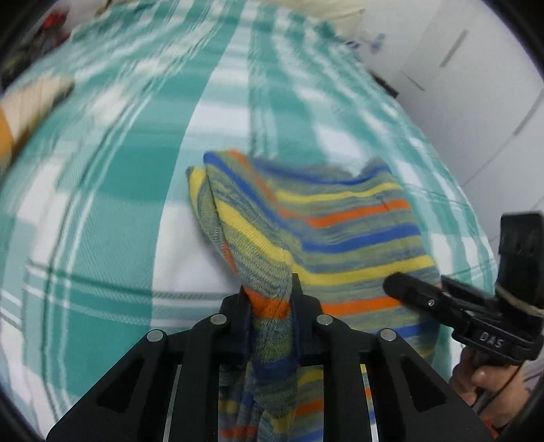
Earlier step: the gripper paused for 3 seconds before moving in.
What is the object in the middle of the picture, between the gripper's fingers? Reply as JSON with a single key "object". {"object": "striped cloth item"}
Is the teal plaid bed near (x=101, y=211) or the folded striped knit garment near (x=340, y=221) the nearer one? the teal plaid bed
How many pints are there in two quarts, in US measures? There are four pints in two quarts.
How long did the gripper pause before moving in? 3 seconds
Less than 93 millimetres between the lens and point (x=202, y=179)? no
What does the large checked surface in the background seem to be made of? It seems to be made of woven fabric.
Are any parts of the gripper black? Yes, the gripper has black parts.
